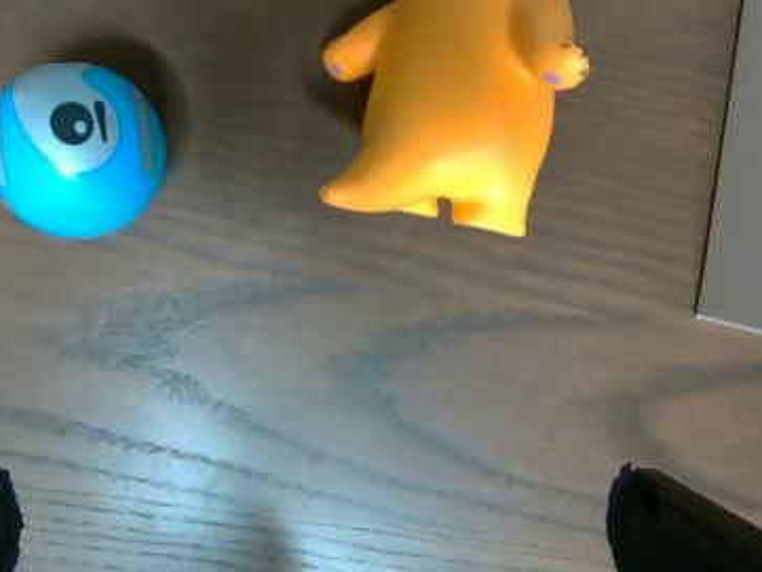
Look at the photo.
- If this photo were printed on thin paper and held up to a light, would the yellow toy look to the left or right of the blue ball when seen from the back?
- Left.
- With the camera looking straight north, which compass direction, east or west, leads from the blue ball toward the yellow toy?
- East.
